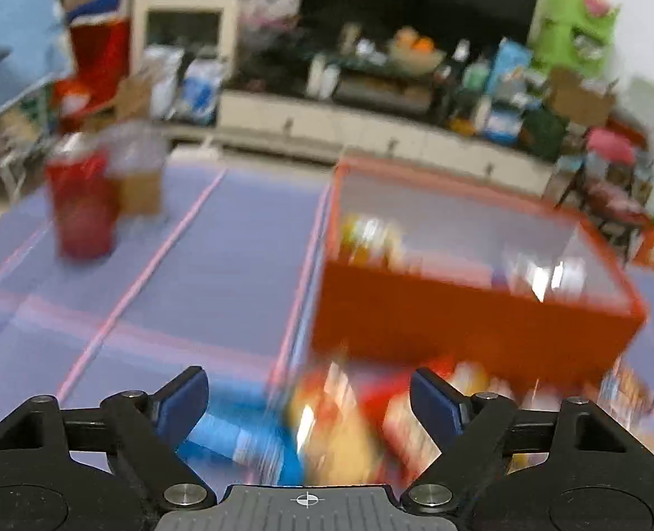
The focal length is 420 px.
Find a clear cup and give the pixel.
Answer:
[140, 173]

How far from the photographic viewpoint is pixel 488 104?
1.44 metres

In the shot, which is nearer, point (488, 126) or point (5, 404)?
point (5, 404)

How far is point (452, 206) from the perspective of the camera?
410 millimetres

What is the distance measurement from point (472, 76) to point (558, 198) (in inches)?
24.14

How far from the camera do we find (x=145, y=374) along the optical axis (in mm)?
277

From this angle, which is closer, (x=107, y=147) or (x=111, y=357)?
(x=111, y=357)

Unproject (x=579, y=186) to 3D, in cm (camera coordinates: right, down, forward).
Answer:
(93.2, -29.7, 131.6)

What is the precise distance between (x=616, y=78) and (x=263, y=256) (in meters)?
2.23

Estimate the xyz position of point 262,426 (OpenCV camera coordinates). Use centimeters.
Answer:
(-3.8, 9.6, 23.5)

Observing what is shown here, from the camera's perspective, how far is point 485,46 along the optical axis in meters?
1.43

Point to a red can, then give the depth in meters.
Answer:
[81, 206], 0.326 meters

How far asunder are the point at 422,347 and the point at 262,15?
156.7 cm

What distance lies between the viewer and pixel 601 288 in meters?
0.35

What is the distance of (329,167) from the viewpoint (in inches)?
63.15

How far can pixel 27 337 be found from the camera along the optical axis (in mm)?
273

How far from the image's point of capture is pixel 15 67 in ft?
2.77

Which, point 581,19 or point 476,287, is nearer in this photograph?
point 476,287

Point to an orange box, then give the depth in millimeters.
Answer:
(471,329), 286 millimeters

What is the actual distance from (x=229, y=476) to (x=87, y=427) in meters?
0.17
